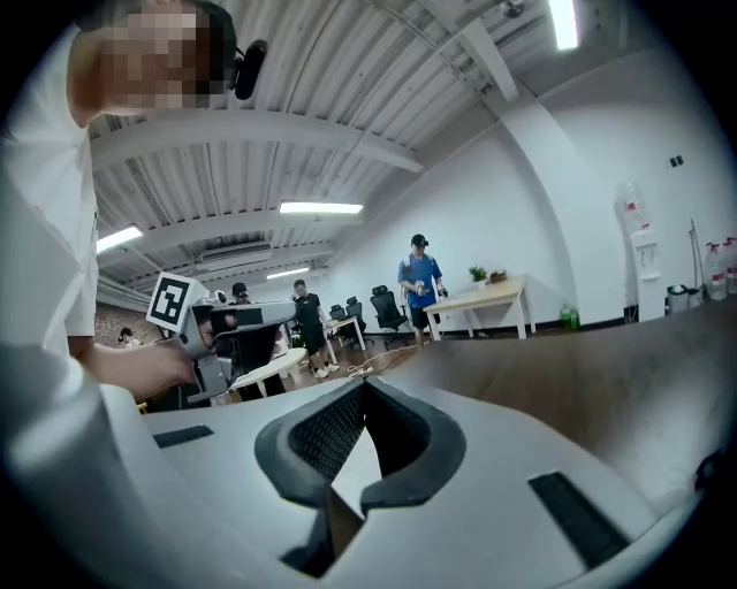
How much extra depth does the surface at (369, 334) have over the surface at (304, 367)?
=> 4.3ft
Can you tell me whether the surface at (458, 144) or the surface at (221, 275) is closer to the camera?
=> The surface at (458, 144)
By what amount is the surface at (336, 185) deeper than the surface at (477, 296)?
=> 3.5ft
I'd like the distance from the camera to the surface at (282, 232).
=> 11.7ft
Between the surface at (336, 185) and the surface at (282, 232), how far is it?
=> 5.6ft
